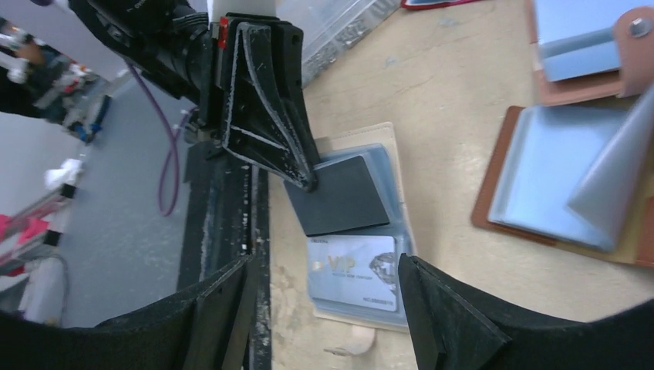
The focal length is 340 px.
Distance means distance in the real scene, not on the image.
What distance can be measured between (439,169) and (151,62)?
0.279 metres

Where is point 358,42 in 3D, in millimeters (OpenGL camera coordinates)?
(32, 185, -423)

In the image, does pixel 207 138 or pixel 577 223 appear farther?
pixel 207 138

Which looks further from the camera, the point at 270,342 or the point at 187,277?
the point at 187,277

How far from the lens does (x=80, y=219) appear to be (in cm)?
65.7

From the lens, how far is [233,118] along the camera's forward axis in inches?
10.14

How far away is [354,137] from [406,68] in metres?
0.159

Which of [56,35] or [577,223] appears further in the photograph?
[56,35]

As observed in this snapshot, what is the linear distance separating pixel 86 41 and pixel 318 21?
726 millimetres

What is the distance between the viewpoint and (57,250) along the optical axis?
2.145 feet

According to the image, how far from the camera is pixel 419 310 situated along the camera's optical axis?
115 mm

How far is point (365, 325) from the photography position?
0.275 metres

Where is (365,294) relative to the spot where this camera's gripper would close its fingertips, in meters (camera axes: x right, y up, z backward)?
(0.028, -0.047, -0.116)

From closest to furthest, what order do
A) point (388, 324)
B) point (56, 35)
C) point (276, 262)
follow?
1. point (388, 324)
2. point (276, 262)
3. point (56, 35)

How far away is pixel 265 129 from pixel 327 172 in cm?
6.0

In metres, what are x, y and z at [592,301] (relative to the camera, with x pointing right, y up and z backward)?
(0.161, -0.070, -0.205)

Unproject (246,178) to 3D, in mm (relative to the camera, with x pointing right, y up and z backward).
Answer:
(-111, 13, -432)

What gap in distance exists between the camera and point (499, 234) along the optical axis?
0.814 ft

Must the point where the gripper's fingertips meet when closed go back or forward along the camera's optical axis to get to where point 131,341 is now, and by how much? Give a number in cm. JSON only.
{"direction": "back", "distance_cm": 9.1}

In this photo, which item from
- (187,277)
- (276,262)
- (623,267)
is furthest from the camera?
(187,277)

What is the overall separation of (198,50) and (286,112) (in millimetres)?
86

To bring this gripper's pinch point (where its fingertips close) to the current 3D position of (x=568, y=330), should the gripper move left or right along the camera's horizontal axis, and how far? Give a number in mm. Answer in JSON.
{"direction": "right", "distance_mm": 33}

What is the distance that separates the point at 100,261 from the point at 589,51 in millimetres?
684

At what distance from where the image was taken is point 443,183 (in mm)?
288

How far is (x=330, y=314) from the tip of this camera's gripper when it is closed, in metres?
0.168

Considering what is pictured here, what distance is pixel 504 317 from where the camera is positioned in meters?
0.072

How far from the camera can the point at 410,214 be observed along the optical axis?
29.3 centimetres
